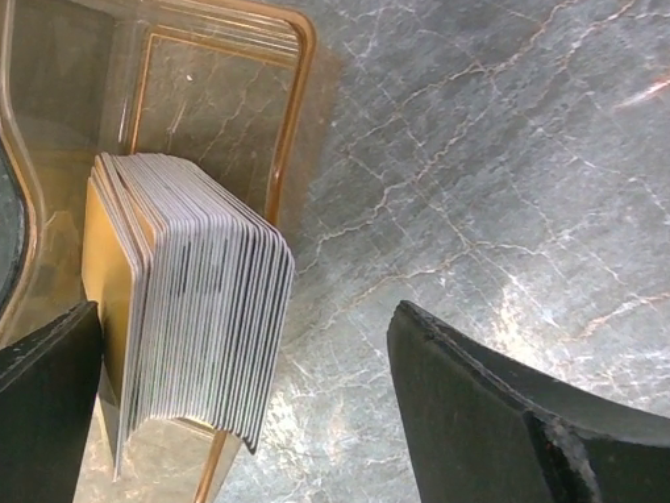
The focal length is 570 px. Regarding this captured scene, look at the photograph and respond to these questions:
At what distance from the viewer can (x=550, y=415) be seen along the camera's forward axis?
3.19 inches

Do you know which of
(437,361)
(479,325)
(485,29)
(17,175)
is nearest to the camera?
(437,361)

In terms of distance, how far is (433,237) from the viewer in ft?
0.625

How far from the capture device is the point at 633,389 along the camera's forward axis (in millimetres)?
193

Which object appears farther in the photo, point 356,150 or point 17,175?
point 356,150

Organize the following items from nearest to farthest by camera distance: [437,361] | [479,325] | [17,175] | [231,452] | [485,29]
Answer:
[437,361] < [17,175] < [485,29] < [479,325] < [231,452]

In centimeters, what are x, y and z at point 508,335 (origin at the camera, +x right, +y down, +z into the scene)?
(5.5, 2.7, 19.5)

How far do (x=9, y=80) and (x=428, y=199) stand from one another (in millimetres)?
127

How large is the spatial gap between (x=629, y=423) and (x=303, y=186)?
0.132 meters

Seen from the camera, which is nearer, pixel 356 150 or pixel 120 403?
pixel 120 403

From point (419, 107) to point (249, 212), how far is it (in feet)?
0.239

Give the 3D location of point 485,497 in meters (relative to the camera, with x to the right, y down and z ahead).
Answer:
(0.023, 0.039, 0.094)

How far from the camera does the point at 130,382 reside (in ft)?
0.416

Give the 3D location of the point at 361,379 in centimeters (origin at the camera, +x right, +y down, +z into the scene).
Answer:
(0.9, 4.6, 20.7)

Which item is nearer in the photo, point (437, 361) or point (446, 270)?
point (437, 361)

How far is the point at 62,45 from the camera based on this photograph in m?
0.153

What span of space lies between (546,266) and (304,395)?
0.094 m

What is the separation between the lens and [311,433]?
21.6 cm

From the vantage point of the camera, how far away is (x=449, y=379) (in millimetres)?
108

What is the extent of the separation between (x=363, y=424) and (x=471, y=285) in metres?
0.065

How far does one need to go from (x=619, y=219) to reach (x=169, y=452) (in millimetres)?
181

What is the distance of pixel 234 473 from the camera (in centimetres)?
22.6

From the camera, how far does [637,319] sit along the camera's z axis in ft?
0.615
